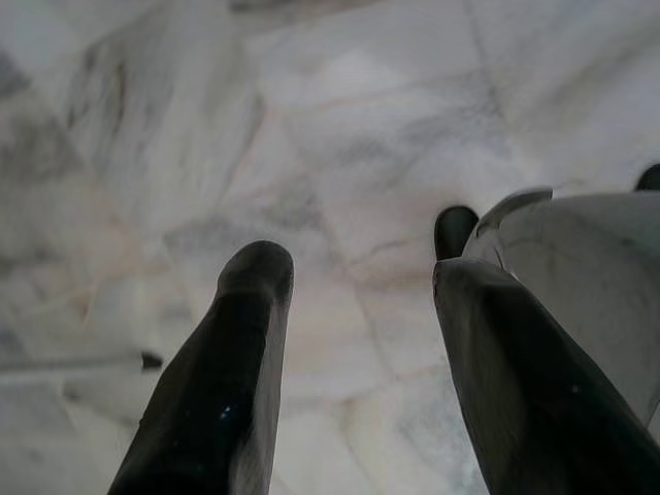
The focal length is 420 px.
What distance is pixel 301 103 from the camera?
606mm

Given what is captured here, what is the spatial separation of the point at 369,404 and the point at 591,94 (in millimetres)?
545

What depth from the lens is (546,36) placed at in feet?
1.805

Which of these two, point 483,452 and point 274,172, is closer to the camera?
point 483,452

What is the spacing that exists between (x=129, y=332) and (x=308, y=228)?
1.263 ft

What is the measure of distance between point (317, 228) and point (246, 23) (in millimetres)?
314

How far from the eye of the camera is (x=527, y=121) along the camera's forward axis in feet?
1.867

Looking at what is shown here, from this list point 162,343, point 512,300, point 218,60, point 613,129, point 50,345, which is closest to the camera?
point 512,300

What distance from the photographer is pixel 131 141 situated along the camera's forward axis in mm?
655

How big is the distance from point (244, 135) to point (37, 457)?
2.514 feet

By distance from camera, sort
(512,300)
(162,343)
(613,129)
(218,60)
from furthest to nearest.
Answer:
(162,343) > (218,60) > (613,129) > (512,300)

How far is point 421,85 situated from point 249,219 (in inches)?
12.52

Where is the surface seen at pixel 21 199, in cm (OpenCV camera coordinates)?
(-55.8, -8.9, 73.9)

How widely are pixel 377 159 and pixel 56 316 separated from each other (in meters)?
0.660

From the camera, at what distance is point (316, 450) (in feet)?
2.242

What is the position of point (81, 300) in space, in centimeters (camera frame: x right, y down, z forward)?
(-45.8, 9.3, 75.5)

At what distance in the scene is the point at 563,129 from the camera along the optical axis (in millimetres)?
565

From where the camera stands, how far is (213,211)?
0.650 metres

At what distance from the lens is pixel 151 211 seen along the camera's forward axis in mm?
671

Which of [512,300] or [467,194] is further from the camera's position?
[467,194]

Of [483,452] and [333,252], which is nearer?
[483,452]

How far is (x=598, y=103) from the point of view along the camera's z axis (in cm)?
55.5

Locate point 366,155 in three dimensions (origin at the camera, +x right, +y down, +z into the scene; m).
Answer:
(0.047, -0.136, 0.604)
